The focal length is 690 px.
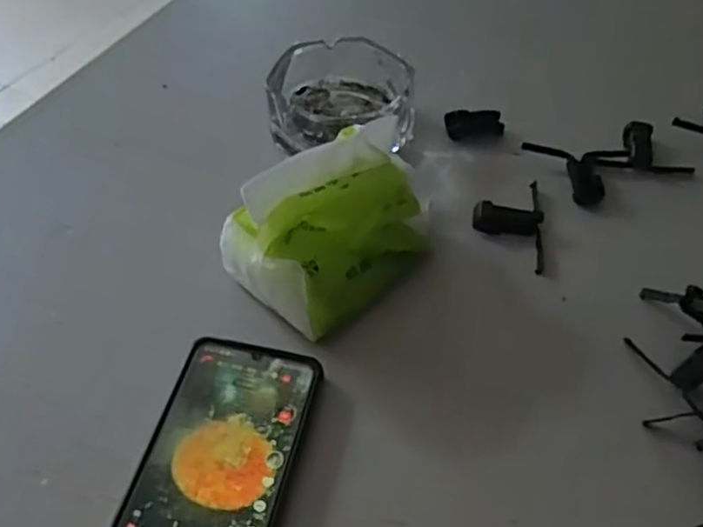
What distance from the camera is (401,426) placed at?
39.8 cm

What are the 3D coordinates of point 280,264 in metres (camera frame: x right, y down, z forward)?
(-0.040, 0.001, 0.393)

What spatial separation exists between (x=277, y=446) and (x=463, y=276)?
175 mm

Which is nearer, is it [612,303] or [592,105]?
[612,303]

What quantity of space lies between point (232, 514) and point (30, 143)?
13.53 inches

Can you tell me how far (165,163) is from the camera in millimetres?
559

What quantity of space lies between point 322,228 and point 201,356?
104 millimetres

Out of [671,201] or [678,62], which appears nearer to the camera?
[671,201]

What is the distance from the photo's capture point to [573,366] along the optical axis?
1.397ft

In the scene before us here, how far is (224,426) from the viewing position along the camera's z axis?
382 millimetres

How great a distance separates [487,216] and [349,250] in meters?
0.126

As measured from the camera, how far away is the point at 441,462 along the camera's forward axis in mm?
385

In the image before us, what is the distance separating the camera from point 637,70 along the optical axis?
1.992ft

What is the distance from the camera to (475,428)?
399 mm

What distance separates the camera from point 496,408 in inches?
16.07

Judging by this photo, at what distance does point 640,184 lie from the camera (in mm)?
529

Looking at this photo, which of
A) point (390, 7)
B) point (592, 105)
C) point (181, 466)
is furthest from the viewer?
point (390, 7)

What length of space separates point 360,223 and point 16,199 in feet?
0.871

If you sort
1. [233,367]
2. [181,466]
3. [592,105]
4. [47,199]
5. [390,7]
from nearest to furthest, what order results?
[181,466], [233,367], [47,199], [592,105], [390,7]

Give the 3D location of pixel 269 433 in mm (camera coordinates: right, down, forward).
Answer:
(-45, 93, 380)

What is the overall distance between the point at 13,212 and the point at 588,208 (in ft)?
1.369

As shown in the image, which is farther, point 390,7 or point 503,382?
point 390,7

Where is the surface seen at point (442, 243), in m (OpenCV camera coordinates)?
(0.064, -0.014, 0.487)
